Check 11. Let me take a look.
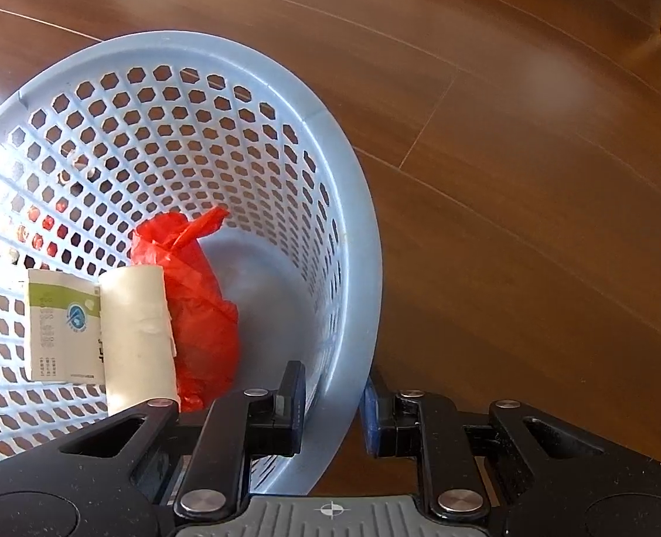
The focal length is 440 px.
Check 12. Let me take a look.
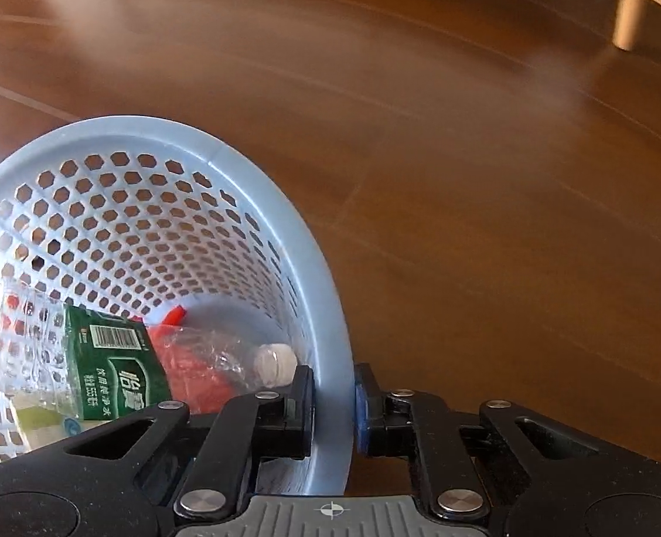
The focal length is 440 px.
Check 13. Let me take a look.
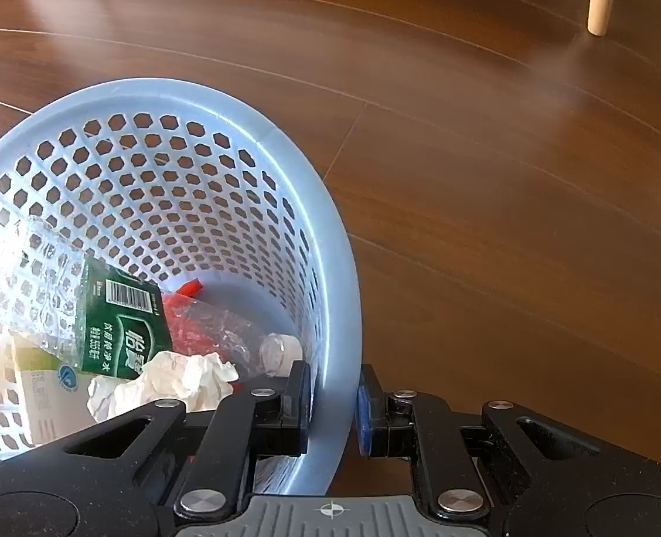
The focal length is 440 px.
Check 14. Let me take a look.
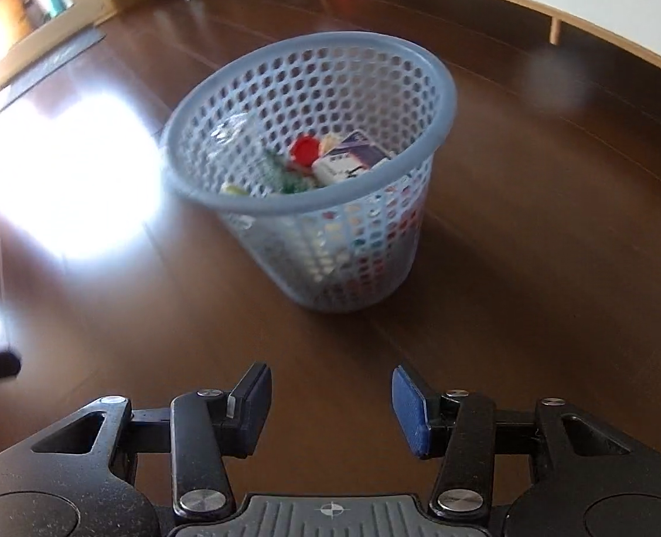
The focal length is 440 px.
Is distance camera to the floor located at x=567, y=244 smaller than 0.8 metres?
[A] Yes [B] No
A
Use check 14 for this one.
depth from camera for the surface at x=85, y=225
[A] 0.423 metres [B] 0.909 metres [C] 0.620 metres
C
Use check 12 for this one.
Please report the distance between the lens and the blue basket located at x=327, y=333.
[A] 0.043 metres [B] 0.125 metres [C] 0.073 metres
B
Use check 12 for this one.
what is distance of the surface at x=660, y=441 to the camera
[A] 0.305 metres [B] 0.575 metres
A
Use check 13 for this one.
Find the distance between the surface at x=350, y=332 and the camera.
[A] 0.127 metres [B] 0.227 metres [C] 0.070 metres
A
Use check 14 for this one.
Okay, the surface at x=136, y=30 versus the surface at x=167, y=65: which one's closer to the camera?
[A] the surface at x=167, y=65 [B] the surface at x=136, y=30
A
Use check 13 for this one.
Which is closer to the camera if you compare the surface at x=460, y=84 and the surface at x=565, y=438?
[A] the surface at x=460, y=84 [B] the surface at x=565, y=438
B
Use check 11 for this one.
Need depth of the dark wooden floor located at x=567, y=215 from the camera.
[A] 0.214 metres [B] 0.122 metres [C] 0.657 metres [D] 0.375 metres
D
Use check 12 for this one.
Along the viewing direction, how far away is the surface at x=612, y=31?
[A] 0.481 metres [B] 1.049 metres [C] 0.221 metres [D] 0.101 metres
A
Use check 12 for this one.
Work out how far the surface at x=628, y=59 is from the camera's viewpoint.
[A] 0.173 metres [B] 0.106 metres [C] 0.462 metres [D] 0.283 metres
C
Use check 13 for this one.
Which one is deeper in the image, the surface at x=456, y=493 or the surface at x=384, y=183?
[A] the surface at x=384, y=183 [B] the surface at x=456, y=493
A
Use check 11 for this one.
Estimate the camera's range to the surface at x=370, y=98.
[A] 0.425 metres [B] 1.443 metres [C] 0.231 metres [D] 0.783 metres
A
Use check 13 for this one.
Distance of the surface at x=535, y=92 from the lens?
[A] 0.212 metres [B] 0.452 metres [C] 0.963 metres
B
